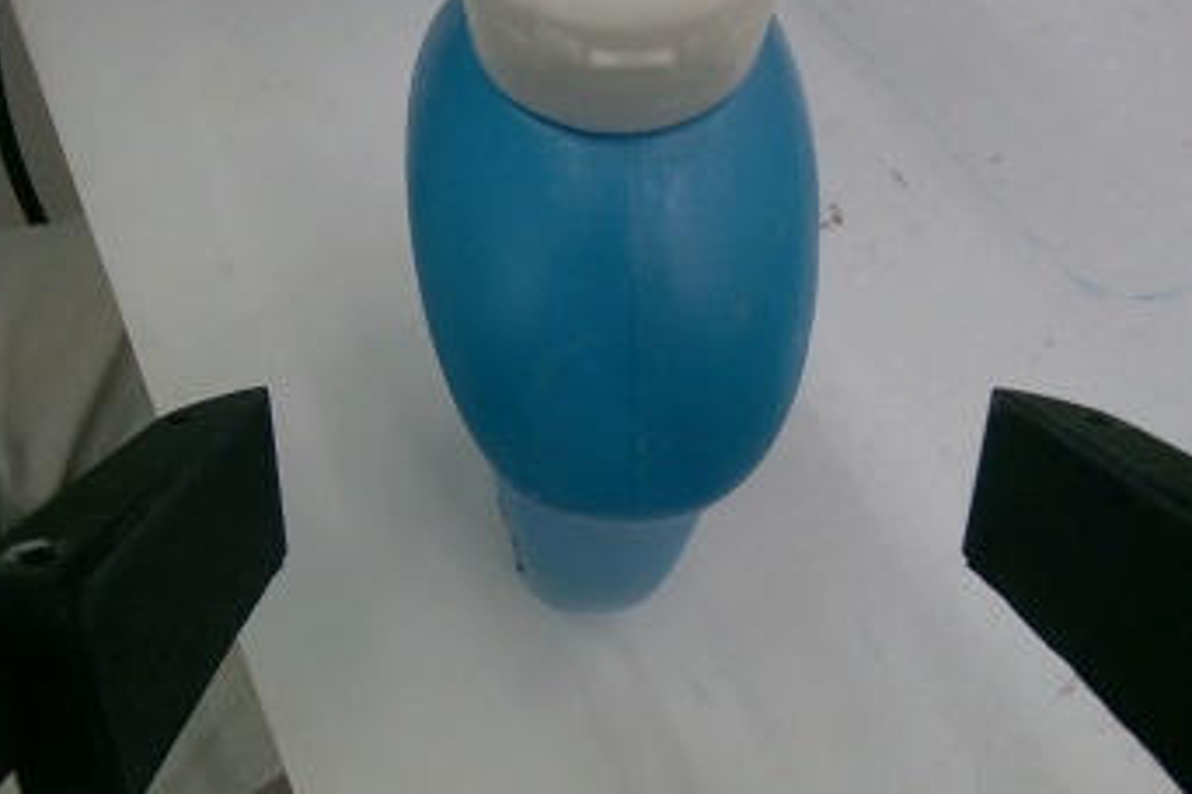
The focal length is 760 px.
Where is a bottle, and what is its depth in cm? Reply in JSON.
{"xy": [611, 154], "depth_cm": 7.9}
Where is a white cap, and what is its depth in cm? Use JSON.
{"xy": [618, 40], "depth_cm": 6.7}
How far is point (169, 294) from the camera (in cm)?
27.2
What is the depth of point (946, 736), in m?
0.212
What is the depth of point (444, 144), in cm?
8.7
